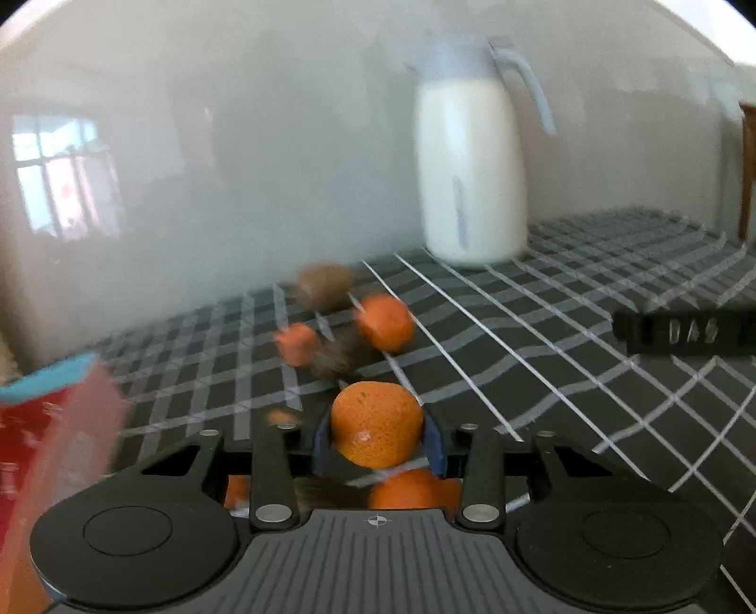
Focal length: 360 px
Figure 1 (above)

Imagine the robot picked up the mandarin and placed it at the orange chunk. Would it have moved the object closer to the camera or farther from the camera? Farther
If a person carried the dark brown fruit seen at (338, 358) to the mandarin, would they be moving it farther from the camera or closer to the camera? Closer
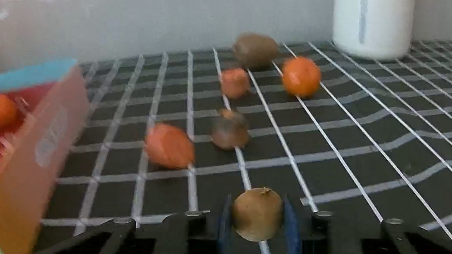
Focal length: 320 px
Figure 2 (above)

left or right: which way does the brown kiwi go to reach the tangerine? Left
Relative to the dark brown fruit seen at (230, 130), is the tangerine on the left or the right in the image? Left
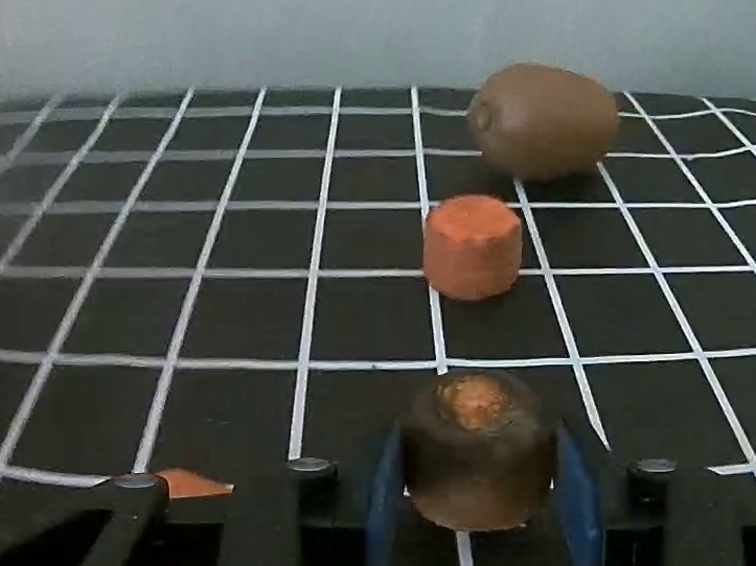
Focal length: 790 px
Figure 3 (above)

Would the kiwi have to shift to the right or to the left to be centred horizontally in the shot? Left
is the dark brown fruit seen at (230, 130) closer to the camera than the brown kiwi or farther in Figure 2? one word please Farther
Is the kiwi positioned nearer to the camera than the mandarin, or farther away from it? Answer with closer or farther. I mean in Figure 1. Farther
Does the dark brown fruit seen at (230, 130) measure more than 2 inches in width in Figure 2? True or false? False
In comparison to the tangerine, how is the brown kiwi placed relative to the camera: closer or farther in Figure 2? Closer
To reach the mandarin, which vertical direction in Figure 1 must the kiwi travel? Down
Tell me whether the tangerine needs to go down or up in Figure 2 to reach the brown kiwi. Down
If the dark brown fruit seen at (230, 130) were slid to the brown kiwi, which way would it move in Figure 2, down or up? Down
